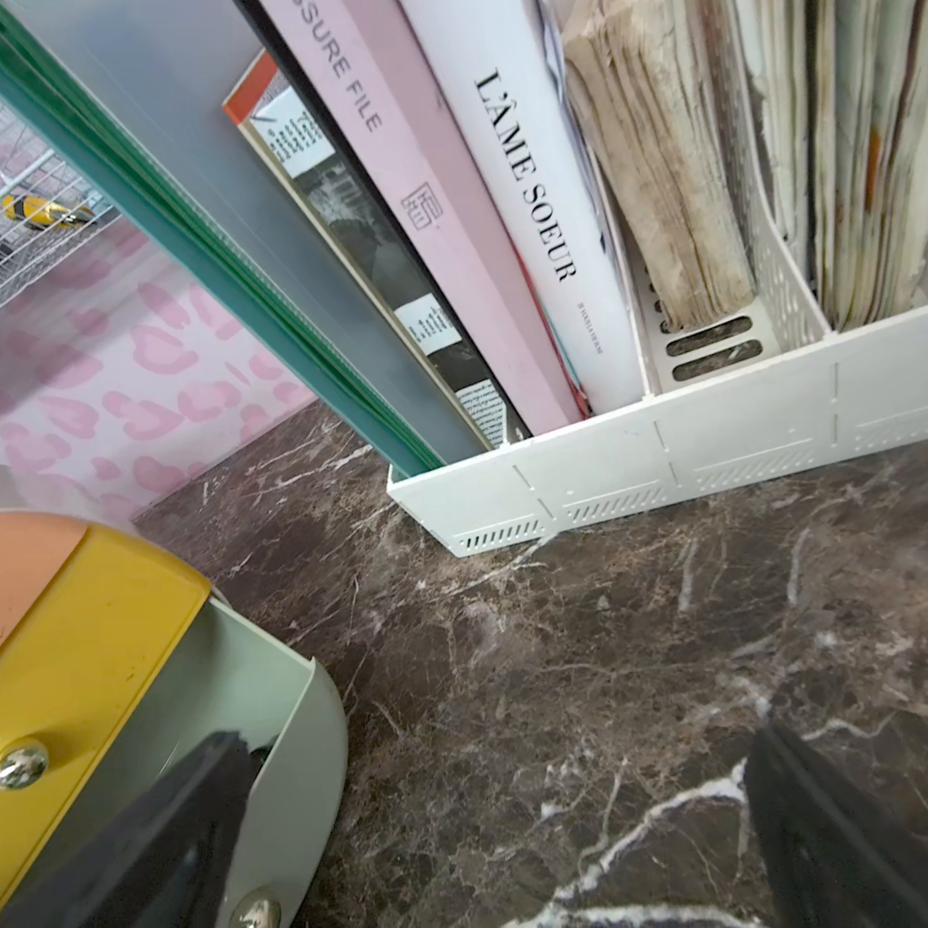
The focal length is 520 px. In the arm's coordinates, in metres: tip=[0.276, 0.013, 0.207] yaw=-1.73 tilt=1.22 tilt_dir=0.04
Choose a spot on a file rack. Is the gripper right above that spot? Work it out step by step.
File rack: at (757, 449)
Spot straight below the gripper: (703, 868)
Error right in the picture ≈ 0.077 m
Error up in the picture ≈ 0.166 m
Picture right, in the arm's axes = (cos(yaw), sin(yaw)) = (cos(-1.73), sin(-1.73)) = (-0.159, -0.987)
Picture up, in the arm's axes = (-sin(yaw), cos(yaw)) = (0.987, -0.159)
Move = error right · picture right + error up · picture up = 0.077 · (-0.159, -0.987) + 0.166 · (0.987, -0.159) = (0.152, -0.102) m
Goal = tip + move = (0.276, 0.013) + (0.152, -0.102) = (0.428, -0.089) m
Length of the move = √(0.152² + (-0.102)²) = 0.183 m
Lined up (within 0.02 m)? 0.183 ≥ 0.02, so no
